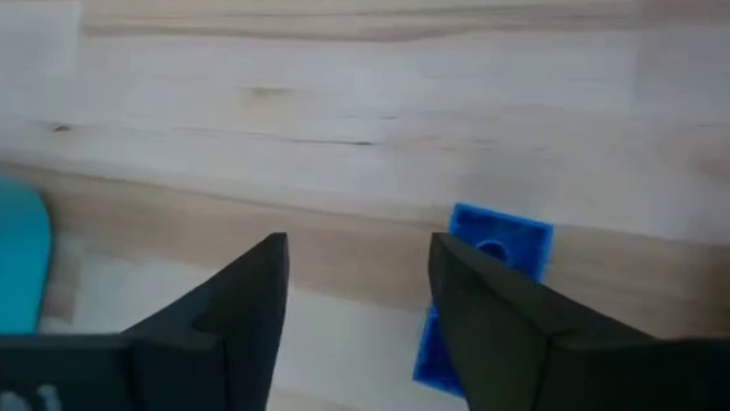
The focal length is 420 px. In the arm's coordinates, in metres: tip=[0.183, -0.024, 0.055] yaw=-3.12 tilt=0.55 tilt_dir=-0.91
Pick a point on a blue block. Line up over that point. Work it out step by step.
Blue block: at (512, 237)
Where the gripper would land: (405, 236)
Gap right in the image ~ 0.041 m
Gap up in the image ~ 0.001 m
Image right, in the arm's axes = (cos(yaw), sin(yaw)) = (cos(-3.12), sin(-3.12)) = (-1.000, -0.022)
Image up, in the arm's axes = (-sin(yaw), cos(yaw)) = (0.022, -1.000)
Move = gap right * image right + gap up * image up = 0.041 * (-1.000, -0.022) + 0.001 * (0.022, -1.000) = (-0.041, -0.002) m
New position = tip + move = (0.183, -0.024) + (-0.041, -0.002) = (0.142, -0.026) m
Distance to move = sqrt((-0.041)**2 + (-0.002)**2) = 0.041 m
Lined up before moving (within 0.02 m)? 0.041 >= 0.02, so no
